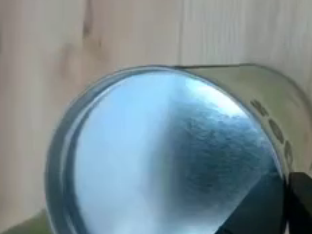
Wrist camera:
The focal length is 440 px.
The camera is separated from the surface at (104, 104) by 5.2 inches.
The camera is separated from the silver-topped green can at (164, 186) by 5.1 inches.
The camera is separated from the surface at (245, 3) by 7.7 inches.
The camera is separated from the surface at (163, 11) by 14.4 inches.
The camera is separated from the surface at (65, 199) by 5.5 inches.
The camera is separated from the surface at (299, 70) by 7.4 inches.
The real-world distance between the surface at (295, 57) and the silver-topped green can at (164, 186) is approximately 3.8 inches.
